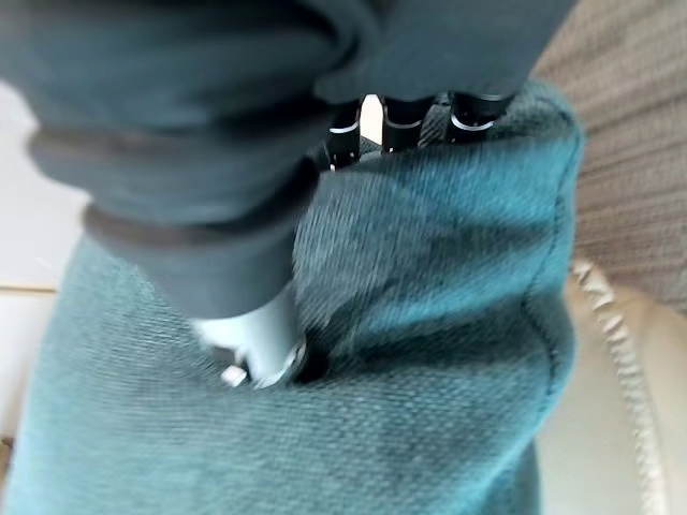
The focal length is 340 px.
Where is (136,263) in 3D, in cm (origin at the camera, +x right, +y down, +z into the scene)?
(-3.4, -0.2, 6.0)

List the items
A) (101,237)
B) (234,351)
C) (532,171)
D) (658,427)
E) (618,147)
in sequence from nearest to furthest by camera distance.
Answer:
(101,237) < (234,351) < (532,171) < (658,427) < (618,147)

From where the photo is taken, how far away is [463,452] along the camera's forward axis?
0.107 m

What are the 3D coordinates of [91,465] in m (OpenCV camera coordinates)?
(-0.105, 0.084, 0.152)

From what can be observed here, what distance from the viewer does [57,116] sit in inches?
1.73

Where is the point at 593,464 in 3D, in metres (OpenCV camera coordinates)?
(0.116, 0.082, 0.149)

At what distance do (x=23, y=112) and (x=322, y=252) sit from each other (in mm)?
961

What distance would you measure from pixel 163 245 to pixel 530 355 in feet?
0.366

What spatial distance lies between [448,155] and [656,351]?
0.523 ft

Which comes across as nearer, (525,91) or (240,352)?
(240,352)

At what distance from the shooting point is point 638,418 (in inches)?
6.07

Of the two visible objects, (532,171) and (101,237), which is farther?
(532,171)

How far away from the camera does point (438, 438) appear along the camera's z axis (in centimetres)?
10.8

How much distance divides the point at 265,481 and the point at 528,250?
4.54 inches

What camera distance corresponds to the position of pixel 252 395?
0.121 metres

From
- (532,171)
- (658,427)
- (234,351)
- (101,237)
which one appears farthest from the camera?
(658,427)

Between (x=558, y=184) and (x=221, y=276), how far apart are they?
114mm

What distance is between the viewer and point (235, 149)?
0.050 metres

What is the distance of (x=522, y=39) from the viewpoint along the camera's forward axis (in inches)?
2.56

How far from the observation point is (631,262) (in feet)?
1.698

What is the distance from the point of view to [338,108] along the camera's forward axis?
0.070m

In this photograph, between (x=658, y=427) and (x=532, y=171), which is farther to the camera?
(x=658, y=427)

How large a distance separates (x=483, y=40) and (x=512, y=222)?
0.065 m
